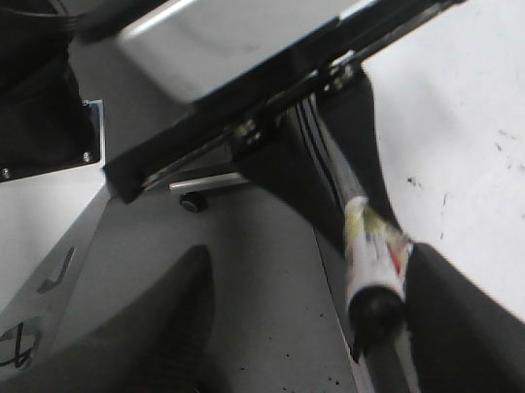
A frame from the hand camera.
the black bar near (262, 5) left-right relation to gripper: left
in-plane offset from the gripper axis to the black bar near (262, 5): 12 mm to the left; 64 mm up
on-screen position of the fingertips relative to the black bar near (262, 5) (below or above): below
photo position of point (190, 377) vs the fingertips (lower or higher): lower
